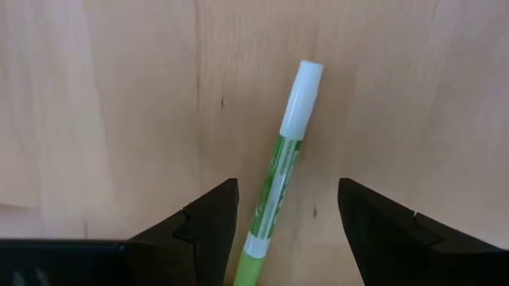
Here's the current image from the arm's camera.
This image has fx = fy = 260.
How long is the white cap in reality? -> approx. 3.1 centimetres
What is the depth value of the pale wooden table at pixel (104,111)? -> approx. 11.5 centimetres
